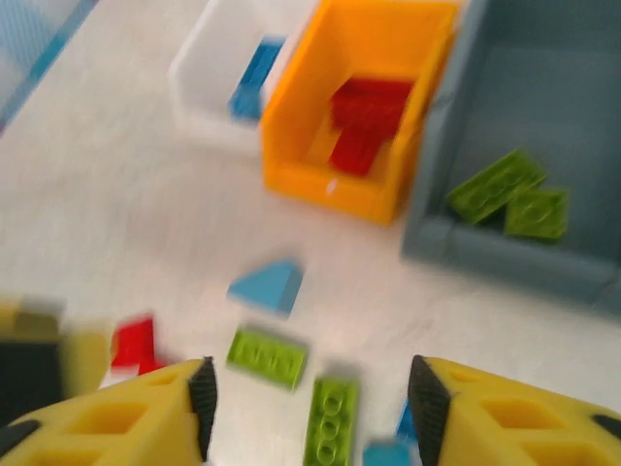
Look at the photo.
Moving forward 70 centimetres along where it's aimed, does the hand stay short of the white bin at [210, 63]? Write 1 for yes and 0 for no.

0

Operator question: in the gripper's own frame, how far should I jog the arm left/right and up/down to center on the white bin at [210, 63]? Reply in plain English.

To center the white bin at [210, 63] on the tool axis, the gripper moves 10.3 centimetres left and 5.8 centimetres up.

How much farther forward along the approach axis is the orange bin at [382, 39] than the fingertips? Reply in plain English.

About 32.2 centimetres along the axis.

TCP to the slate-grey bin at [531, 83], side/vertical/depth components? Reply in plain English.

It needs 19.7 centimetres right, 4.5 centimetres up and 29.3 centimetres forward.

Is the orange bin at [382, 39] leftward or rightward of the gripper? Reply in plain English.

Right.

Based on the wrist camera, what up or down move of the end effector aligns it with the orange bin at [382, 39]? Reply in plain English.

Nudge it 7.9 centimetres up.

